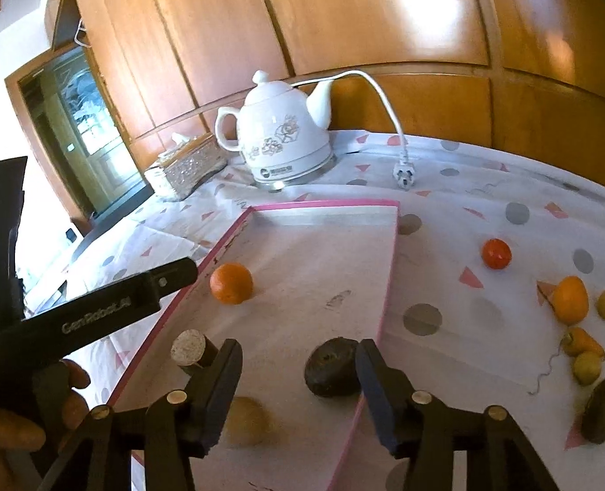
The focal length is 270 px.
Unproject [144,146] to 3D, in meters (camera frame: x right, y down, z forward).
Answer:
(-0.747, -0.492, 1.086)

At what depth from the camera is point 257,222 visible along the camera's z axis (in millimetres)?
342

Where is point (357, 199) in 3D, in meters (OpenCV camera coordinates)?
(0.065, -0.056, 0.315)

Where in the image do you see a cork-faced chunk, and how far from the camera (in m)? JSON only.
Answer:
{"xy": [192, 352], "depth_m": 0.182}

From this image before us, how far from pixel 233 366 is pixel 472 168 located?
15.93 inches

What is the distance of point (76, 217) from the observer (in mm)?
1829

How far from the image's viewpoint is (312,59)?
0.43 m

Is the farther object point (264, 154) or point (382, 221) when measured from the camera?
point (264, 154)

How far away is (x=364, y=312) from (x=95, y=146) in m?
4.29

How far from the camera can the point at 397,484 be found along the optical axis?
101 mm

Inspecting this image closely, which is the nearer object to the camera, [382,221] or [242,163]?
[382,221]

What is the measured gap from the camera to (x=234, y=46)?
489 millimetres

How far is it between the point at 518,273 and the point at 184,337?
298mm

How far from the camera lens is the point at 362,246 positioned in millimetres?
263

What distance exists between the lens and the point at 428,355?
0.16m

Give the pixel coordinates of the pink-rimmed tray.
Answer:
(386, 282)

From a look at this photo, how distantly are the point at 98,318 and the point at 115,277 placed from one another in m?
0.38

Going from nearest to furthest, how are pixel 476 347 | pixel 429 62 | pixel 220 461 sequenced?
pixel 220 461
pixel 476 347
pixel 429 62

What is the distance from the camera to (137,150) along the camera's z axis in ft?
3.81
